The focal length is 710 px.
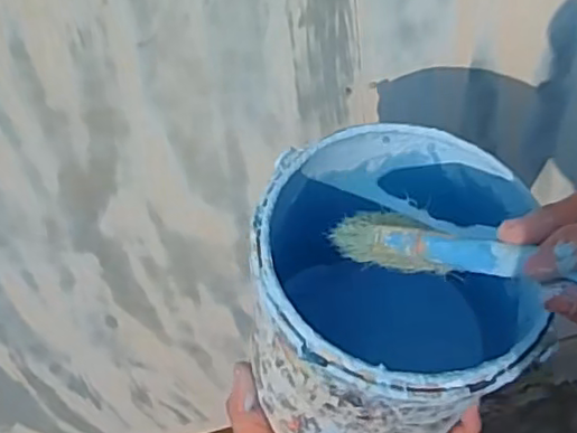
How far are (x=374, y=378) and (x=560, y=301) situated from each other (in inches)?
3.51

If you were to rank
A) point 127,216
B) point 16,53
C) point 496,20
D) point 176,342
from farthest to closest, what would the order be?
point 176,342 > point 127,216 > point 496,20 > point 16,53

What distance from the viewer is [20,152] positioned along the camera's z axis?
53.7cm

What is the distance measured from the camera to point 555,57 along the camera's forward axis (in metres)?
0.576

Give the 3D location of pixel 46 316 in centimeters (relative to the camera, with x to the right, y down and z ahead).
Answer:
(-22.8, 9.4, 68.3)

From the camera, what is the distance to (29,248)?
0.612 metres

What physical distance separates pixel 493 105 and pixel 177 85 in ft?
0.880

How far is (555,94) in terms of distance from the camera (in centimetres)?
60.7

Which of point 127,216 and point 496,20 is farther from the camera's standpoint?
point 127,216

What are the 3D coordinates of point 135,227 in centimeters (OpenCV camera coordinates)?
(-13.2, 1.0, 62.0)

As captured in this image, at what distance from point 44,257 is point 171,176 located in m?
0.140

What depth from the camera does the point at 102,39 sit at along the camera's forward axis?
0.485m

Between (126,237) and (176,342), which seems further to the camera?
(176,342)

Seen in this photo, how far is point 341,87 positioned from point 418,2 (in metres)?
0.088

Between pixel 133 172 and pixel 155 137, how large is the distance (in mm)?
42

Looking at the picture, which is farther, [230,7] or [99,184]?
[99,184]

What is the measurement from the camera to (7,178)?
1.819ft

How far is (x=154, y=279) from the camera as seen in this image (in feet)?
2.192

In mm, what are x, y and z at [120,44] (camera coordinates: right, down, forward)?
(-115, -118, 491)

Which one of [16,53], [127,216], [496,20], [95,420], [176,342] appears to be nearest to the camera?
[16,53]

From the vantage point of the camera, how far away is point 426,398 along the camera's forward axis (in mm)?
309

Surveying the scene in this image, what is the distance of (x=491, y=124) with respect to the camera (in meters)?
0.611

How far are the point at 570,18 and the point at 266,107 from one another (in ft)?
0.836
